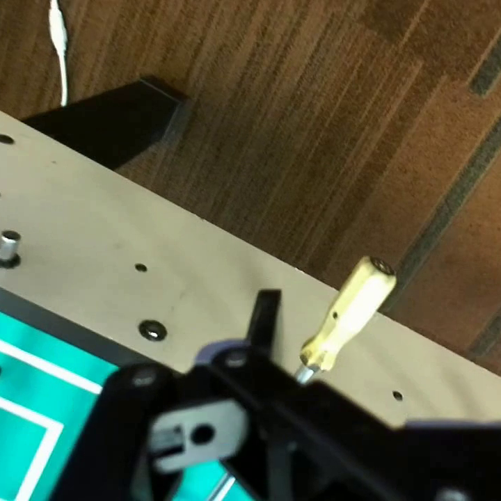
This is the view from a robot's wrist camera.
the tan handle - width: 4 cm
the tan handle observed depth: 44 cm
